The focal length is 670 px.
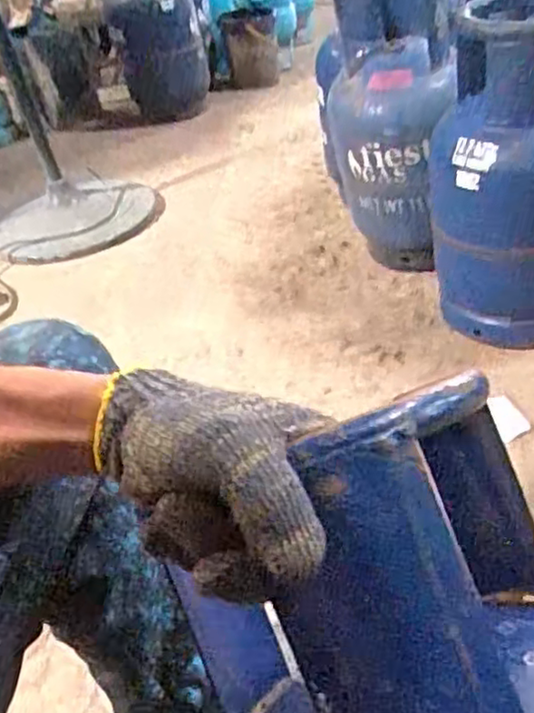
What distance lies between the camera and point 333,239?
169.4 cm

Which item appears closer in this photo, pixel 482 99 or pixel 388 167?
pixel 482 99

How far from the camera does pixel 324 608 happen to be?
10.84 inches

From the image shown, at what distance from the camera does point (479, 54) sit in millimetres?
1095

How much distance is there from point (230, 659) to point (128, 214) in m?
1.560

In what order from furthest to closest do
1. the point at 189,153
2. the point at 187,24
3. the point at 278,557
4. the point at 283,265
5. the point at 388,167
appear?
1. the point at 187,24
2. the point at 189,153
3. the point at 283,265
4. the point at 388,167
5. the point at 278,557

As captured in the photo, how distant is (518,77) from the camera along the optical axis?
1.068 meters

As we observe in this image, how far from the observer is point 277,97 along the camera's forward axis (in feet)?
9.035

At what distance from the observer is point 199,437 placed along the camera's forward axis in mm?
271

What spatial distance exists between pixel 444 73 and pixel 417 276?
1.378 ft

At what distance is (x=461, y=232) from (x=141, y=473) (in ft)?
3.450

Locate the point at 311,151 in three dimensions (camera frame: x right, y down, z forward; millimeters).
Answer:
(151, -643, 2220)

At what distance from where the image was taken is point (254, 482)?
25.9 centimetres

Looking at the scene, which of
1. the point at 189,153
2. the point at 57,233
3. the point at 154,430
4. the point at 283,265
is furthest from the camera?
the point at 189,153

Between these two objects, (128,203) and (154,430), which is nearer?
(154,430)

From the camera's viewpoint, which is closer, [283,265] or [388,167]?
[388,167]

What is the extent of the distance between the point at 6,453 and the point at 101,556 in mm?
150

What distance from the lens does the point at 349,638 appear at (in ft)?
0.896

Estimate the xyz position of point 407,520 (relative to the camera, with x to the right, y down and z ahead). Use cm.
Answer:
(6.0, 7.0, 27.4)

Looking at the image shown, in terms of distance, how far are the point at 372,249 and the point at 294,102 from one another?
3.955ft

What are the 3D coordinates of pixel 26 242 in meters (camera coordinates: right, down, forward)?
(-0.604, -0.279, 1.828)

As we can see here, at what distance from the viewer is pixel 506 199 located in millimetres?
1144

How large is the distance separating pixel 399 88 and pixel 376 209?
0.802 feet
